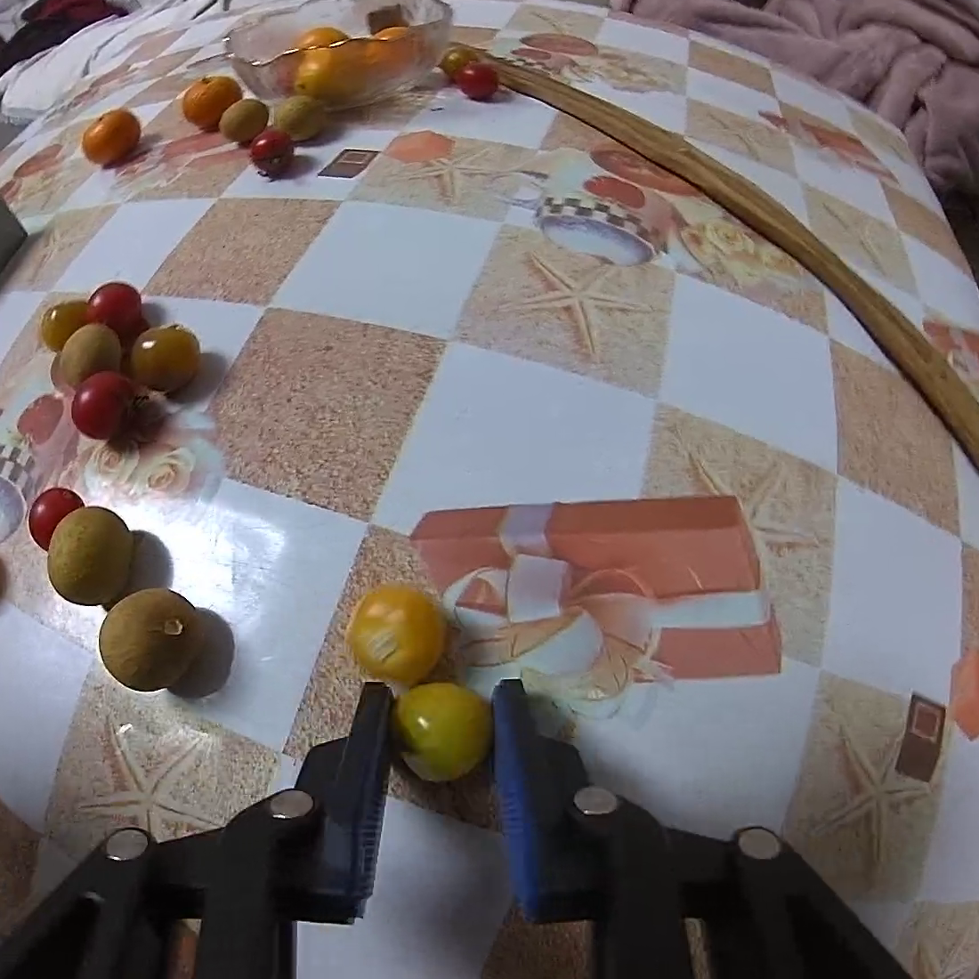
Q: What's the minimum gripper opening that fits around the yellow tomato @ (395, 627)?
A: 21 mm
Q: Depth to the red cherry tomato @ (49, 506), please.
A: 133 mm
